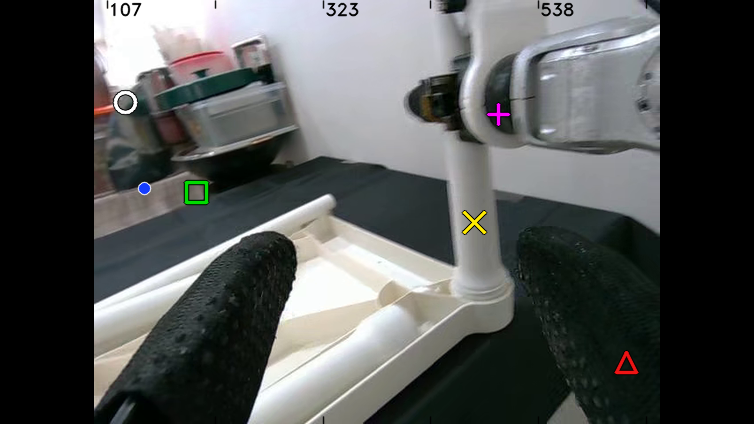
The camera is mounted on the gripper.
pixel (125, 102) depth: 104.6 cm
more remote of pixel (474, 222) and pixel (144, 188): pixel (144, 188)
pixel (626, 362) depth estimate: 6.1 cm
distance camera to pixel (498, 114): 20.0 cm
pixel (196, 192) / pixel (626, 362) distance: 124.7 cm
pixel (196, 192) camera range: 113.6 cm
